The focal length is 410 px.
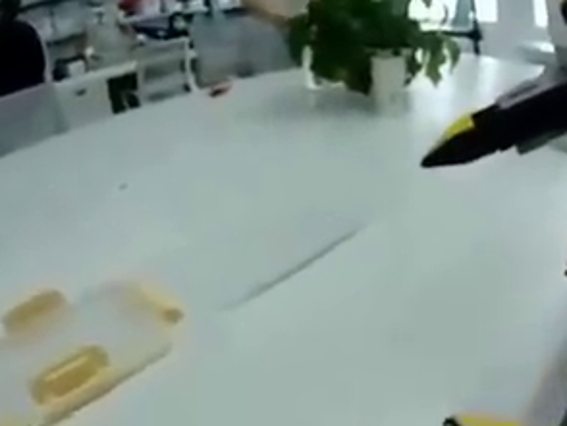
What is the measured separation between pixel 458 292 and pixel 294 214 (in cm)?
20.7

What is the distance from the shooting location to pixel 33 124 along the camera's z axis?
42.03 inches

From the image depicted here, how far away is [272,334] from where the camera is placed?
0.968 feet

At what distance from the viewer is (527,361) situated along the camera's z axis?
0.24m

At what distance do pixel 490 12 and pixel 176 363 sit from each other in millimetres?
5774

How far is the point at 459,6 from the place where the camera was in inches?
79.57

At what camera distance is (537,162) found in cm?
55.3

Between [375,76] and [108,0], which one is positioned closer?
[375,76]

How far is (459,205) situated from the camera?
451 mm

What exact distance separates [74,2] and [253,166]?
448.8cm

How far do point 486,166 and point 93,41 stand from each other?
12.916 ft

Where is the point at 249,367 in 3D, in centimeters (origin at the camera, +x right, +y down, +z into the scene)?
(-2.2, 10.6, 26.8)

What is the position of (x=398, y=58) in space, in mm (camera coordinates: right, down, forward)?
(239, -316, 776)

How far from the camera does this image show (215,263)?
1.270 feet

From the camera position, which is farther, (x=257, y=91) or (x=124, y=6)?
(x=124, y=6)

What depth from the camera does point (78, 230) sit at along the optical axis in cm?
47.9

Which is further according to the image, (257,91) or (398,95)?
(257,91)

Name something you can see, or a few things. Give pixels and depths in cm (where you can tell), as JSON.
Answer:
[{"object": "container", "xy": [64, 359]}, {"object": "white table", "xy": [251, 353], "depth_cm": 28.0}]
